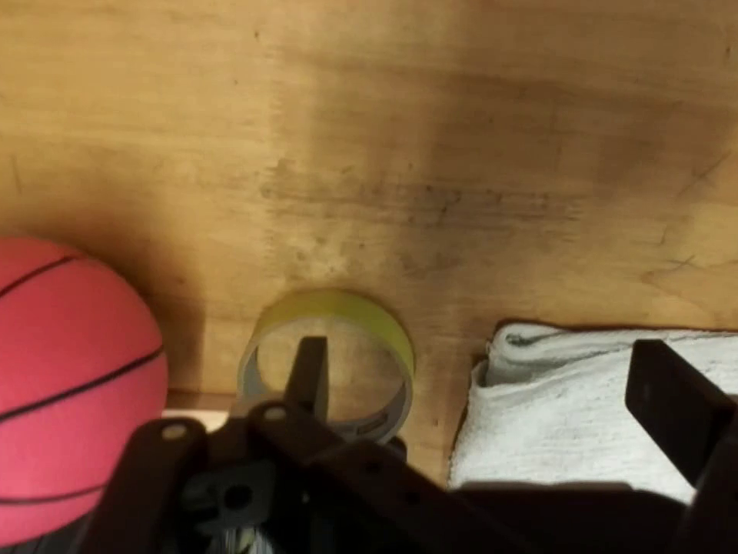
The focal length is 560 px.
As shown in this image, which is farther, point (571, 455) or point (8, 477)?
point (571, 455)

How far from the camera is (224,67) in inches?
8.82

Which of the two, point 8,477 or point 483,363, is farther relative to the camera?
point 483,363

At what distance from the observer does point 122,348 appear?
0.213 m

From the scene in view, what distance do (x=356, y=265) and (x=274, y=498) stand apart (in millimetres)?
149

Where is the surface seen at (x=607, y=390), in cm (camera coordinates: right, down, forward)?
(11.2, 5.3, 26.3)

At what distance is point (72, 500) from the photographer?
0.203 metres

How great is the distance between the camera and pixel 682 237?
0.239 meters

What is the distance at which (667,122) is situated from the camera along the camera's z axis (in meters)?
0.220

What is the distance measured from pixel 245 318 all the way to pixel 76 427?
0.094 m

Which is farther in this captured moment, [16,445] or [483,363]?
[483,363]

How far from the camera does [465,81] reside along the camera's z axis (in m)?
0.219

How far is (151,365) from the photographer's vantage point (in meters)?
0.227

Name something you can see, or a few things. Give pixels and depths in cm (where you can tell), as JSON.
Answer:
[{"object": "pink ball", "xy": [25, 384], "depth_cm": 18.5}, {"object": "yellow tape ring", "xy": [340, 305]}, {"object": "white cloth", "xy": [570, 423], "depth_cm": 27.2}]

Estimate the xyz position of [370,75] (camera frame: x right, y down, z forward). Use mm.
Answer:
(0, -79, 221)

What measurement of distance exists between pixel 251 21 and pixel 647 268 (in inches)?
7.61

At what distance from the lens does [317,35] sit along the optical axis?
216mm

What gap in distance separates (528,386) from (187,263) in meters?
0.166
